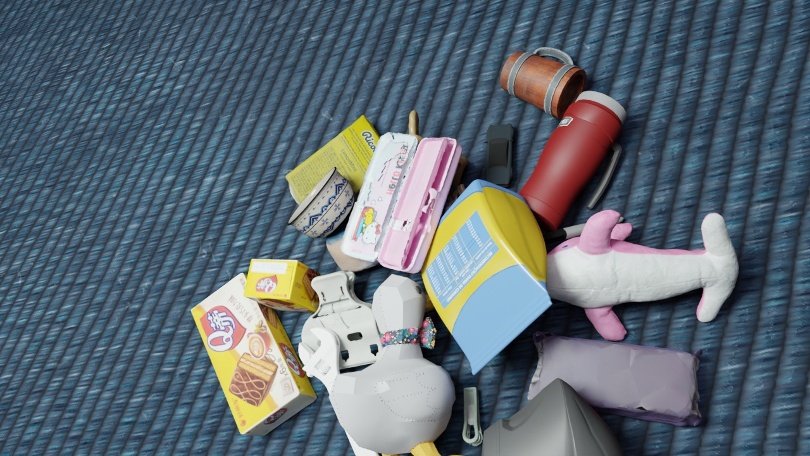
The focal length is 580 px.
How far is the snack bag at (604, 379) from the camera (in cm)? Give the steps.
Edges: (533, 374), (698, 393)
Actual span across the view ≈ 21.1 cm
Apparent span = √((698 − 533)² + (393 − 374)²) = 166 px
Distance from the camera = focal length × actual span ÷ apparent span = 580 × 21.1 ÷ 166 = 73.7 cm
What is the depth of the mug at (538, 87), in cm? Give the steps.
Edges: (509, 56), (581, 93)
Actual span across the view ≈ 12.7 cm
Apparent span = √((581 − 509)² + (93 − 56)²) = 81 px
Distance from the camera = focal length × actual span ÷ apparent span = 580 × 12.7 ÷ 81 = 90.9 cm
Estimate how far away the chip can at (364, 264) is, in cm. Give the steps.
Edges: (325, 245), (464, 189)
Actual span across the view ≈ 23.1 cm
Apparent span = √((464 − 325)² + (245 − 189)²) = 150 px
Distance from the camera = focal length × actual span ÷ apparent span = 580 × 23.1 ÷ 150 = 89.3 cm
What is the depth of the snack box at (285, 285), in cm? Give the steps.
Edges: (244, 295), (317, 295)
Actual span across the view ≈ 11.5 cm
Apparent span = 317 − 244 = 73 px
Distance from the camera = focal length × actual span ÷ apparent span = 580 × 11.5 ÷ 73 = 91.4 cm
